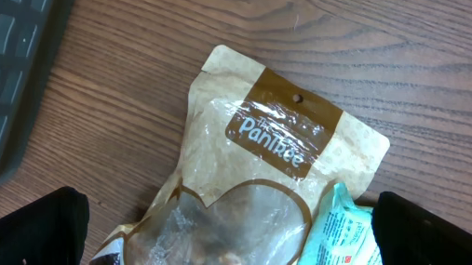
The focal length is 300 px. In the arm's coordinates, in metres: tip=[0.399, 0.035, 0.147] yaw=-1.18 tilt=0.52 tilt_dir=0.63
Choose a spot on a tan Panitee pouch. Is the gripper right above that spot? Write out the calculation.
Tan Panitee pouch: at (275, 144)
Spot straight below the gripper: (249, 152)
Error right in the picture ~ 0.019 m
Error up in the picture ~ 0.005 m
Picture right, in the arm's axes = (cos(yaw), sin(yaw)) = (cos(-1.18), sin(-1.18)) = (0.381, -0.925)
Picture up, in the arm's axes = (-sin(yaw), cos(yaw)) = (0.925, 0.381)
Move = error right * picture right + error up * picture up = 0.019 * (0.381, -0.925) + 0.005 * (0.925, 0.381) = (0.012, -0.016) m
Goal = tip + move = (0.399, 0.035) + (0.012, -0.016) = (0.411, 0.019) m
Length of the move = sqrt(0.012**2 + (-0.016)**2) = 0.02000 m
Lined up (within 0.02 m)? 0.02000 >= 0.02, so no
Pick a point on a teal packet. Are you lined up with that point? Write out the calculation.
Teal packet: at (341, 243)
Spot straight below the gripper: (249, 152)
Error right in the picture ~ 0.064 m
Error up in the picture ~ -0.060 m
Picture right, in the arm's axes = (cos(yaw), sin(yaw)) = (cos(-1.18), sin(-1.18)) = (0.381, -0.925)
Picture up, in the arm's axes = (-sin(yaw), cos(yaw)) = (0.925, 0.381)
Move = error right * picture right + error up * picture up = 0.064 * (0.381, -0.925) + (-0.060) * (0.925, 0.381) = (-0.031, -0.082) m
Goal = tip + move = (0.399, 0.035) + (-0.031, -0.082) = (0.368, -0.047) m
Length of the move = sqrt((-0.031)**2 + (-0.082)**2) = 0.088 m
Lined up (within 0.02 m)? 0.088 >= 0.02, so no
